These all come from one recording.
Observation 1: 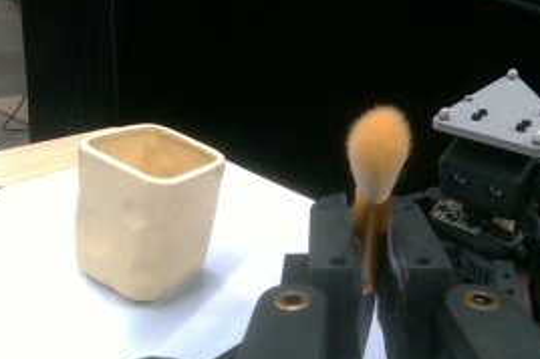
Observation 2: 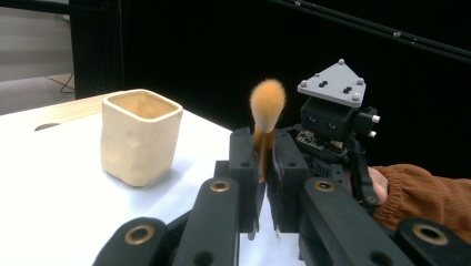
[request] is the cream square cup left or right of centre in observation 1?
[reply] Left
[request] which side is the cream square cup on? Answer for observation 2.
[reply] Left
